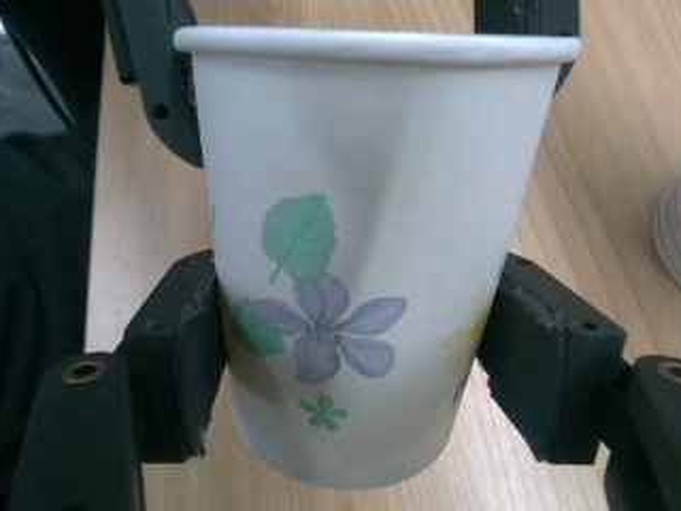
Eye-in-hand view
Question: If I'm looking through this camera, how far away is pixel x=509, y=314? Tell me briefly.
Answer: 8.4 cm, roughly.

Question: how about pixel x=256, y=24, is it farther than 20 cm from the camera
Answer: Yes

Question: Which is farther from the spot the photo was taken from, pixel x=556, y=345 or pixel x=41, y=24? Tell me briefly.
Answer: Farther: pixel x=41, y=24

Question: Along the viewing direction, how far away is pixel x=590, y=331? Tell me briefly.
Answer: Depth: 7.1 cm.

